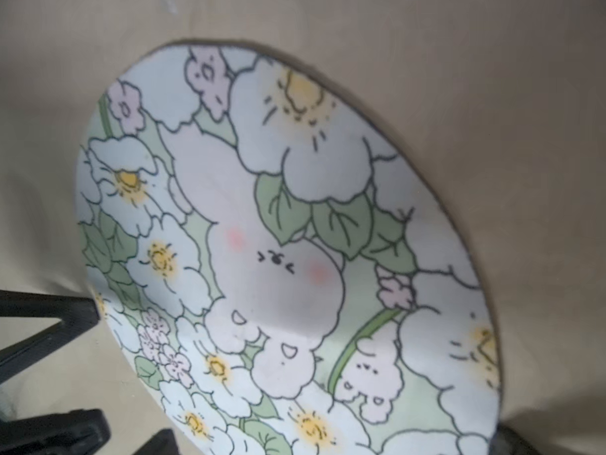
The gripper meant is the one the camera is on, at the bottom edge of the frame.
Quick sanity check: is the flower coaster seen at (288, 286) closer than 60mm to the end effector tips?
yes

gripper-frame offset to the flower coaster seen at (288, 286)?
left: 15mm, up: 38mm and forward: 22mm

